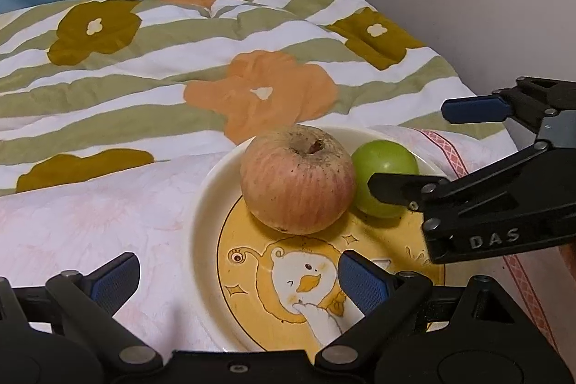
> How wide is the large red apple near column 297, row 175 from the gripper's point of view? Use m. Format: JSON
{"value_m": 0.069}
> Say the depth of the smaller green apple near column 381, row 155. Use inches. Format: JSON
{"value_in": 8.5}
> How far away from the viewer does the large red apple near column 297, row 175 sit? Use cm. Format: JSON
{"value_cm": 18.8}
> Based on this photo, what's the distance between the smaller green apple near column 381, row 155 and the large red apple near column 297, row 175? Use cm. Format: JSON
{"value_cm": 7.1}
